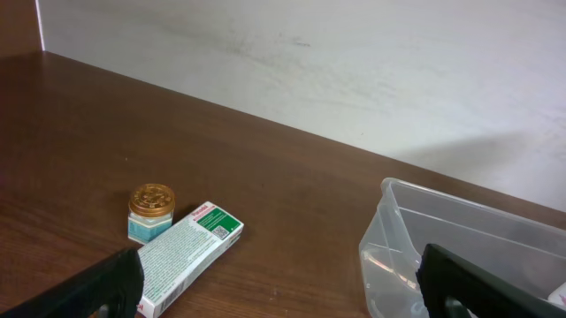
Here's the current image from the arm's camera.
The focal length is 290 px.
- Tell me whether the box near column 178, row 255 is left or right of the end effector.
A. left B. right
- A.
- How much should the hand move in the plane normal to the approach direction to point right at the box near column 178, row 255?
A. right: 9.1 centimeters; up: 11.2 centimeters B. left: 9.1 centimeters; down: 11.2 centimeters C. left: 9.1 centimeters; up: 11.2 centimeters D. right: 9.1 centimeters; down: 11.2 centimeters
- B.
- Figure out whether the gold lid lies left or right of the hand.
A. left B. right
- A.
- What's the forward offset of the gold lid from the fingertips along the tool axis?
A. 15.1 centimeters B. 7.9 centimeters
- A.
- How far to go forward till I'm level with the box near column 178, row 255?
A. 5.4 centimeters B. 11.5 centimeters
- B.
